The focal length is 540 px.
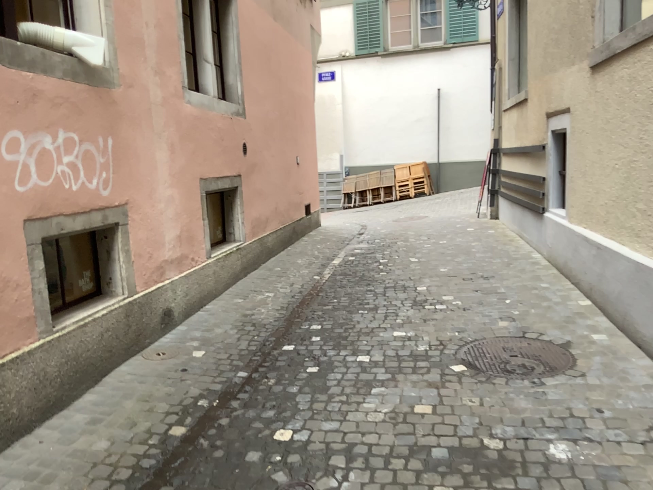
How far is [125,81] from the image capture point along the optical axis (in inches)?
156

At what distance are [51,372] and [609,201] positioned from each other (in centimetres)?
390

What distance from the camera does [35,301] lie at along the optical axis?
9.66 feet

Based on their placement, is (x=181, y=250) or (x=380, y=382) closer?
(x=380, y=382)

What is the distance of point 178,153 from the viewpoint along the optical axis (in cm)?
484

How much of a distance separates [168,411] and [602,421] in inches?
91.1

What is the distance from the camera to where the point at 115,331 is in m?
3.70

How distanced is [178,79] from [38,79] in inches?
78.0

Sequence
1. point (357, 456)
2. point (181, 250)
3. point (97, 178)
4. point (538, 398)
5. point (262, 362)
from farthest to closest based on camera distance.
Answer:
point (181, 250) > point (262, 362) > point (97, 178) > point (538, 398) > point (357, 456)

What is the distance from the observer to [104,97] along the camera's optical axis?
3643 millimetres

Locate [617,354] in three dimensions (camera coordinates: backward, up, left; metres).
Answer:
(-3.41, -0.69, -1.87)

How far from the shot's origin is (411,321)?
173 inches

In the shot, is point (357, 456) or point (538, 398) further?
point (538, 398)

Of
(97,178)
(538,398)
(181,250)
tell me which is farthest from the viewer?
(181,250)

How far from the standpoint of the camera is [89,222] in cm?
342

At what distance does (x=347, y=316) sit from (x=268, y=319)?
0.69 m

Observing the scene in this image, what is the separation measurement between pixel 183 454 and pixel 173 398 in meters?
0.64

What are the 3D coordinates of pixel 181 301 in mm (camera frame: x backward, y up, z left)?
(-4762, -492, 1233)

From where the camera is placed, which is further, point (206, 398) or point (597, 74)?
point (597, 74)

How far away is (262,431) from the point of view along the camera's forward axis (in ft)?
9.35

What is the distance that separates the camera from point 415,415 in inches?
113

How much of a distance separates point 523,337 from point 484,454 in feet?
5.21

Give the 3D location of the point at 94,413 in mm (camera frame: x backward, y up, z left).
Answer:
(-3080, -958, 1292)
